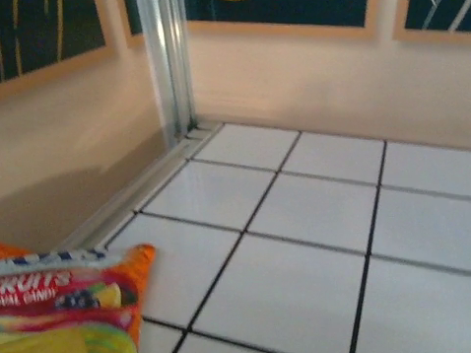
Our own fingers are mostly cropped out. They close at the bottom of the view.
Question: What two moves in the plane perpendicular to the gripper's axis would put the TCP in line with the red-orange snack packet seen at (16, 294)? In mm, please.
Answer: It's 147 millimetres to the left and 68 millimetres down in the gripper's frame.

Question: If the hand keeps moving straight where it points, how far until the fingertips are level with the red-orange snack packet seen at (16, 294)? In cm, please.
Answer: About 10 centimetres along the axis.

